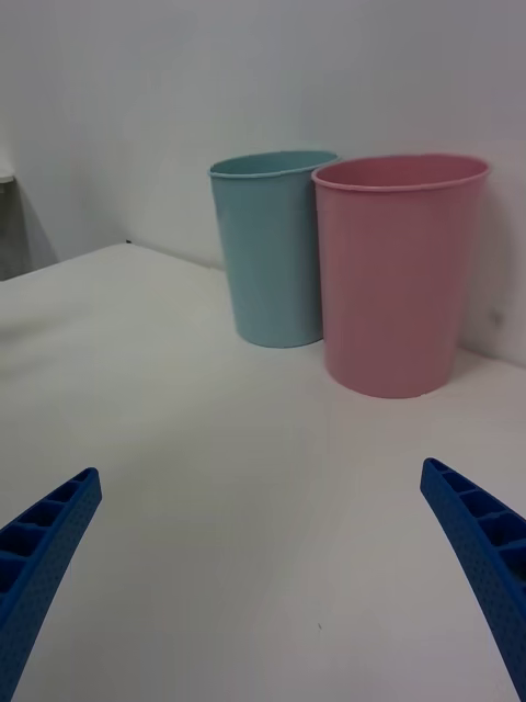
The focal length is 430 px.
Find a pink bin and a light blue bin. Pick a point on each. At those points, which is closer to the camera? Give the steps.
Pink bin: at (395, 257), depth ~ 38.4 cm
Light blue bin: at (265, 217), depth ~ 48.2 cm
Compare the depths: 38.4 < 48.2
Closer: pink bin
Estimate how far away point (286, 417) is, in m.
0.458
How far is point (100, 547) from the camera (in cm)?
34.6
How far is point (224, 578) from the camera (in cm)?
31.4
